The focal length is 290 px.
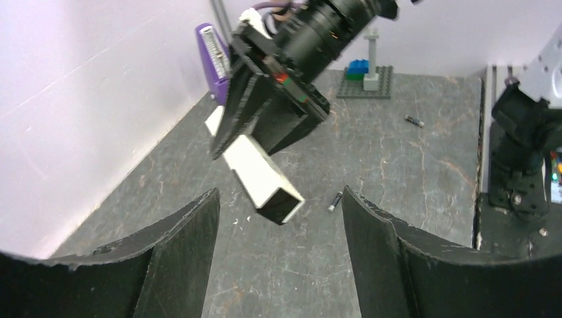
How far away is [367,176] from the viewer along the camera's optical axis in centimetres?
53.2

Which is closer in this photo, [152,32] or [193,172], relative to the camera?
[193,172]

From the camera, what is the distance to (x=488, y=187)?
462 millimetres

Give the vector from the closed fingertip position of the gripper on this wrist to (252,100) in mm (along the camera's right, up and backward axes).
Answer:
(-24, 66, -75)

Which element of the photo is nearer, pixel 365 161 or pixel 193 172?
pixel 365 161

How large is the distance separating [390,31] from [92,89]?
0.697 metres

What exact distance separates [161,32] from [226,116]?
0.615m

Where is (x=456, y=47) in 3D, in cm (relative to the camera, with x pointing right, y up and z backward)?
(40.6, 26.4, -66.8)

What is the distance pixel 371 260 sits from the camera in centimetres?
10.1

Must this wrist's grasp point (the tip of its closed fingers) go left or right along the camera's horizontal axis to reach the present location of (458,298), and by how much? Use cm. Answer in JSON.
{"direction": "right", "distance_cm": 3.6}

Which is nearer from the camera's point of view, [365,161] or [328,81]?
[365,161]

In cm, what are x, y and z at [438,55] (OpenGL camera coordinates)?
(37.5, 25.3, -69.5)

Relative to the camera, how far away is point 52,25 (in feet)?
1.719

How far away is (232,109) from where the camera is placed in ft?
0.816

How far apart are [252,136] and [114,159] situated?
0.549 metres

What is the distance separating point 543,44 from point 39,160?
1.055 meters

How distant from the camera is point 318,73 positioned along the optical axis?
26.1 cm

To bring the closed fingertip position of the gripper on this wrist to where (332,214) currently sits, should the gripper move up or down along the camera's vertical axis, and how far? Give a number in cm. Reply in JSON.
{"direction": "down", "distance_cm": 7.6}

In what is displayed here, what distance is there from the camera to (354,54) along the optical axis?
2.550 ft

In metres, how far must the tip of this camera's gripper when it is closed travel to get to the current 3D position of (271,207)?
0.037

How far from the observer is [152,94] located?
0.732m

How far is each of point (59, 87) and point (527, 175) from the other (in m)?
0.850

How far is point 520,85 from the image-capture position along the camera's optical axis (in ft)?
1.274

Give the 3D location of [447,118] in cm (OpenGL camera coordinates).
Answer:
(33.7, 8.5, -59.1)

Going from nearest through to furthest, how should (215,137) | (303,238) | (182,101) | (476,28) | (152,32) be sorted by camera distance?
(215,137) → (303,238) → (476,28) → (152,32) → (182,101)

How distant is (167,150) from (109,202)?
17.3 cm

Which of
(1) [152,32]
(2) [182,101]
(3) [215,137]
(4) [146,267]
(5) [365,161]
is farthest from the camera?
(2) [182,101]
